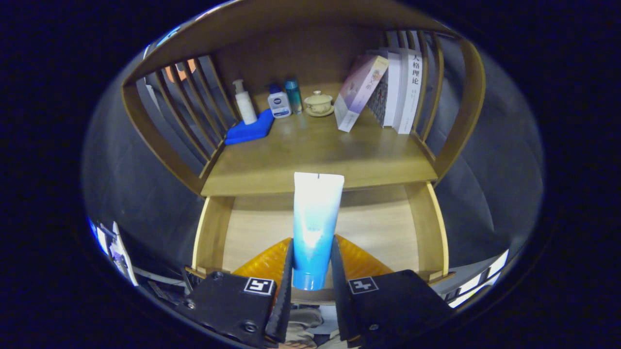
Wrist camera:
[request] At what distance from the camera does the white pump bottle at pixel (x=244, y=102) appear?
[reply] It's about 39.6cm away.
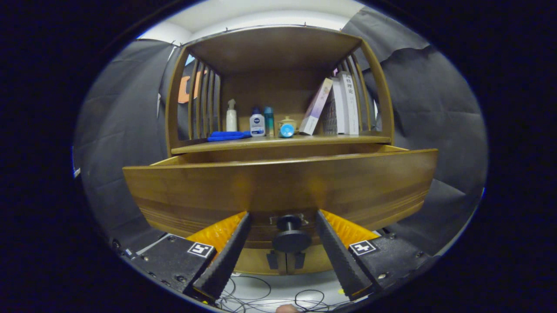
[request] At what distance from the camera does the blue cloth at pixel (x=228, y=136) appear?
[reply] It's about 45.4cm away.
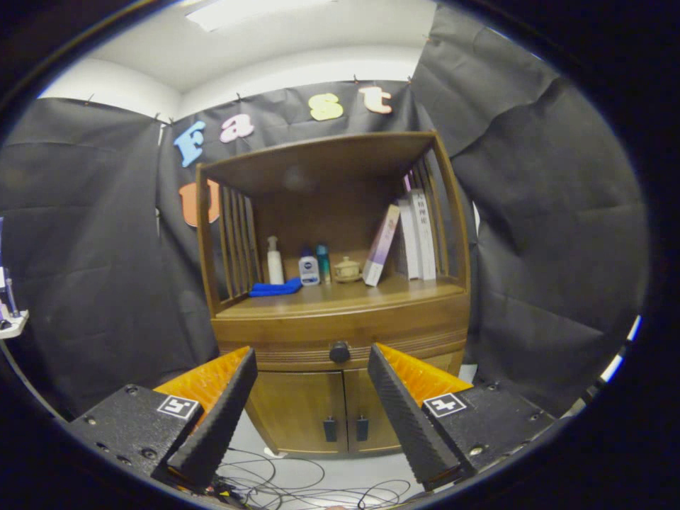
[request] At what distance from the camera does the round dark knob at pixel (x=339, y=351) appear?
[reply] It's about 37.2cm away.
